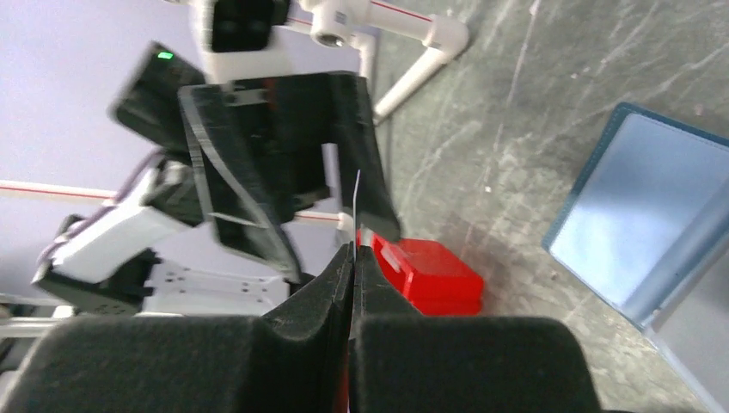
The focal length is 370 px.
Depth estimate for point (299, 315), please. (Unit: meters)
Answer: 0.077 meters
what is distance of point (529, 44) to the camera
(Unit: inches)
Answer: 12.7 inches
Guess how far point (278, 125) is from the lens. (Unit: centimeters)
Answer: 25.0 centimeters
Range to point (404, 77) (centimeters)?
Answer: 53.1 centimeters
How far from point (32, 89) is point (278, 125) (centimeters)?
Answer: 71.7 centimeters
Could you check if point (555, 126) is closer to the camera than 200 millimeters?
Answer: no
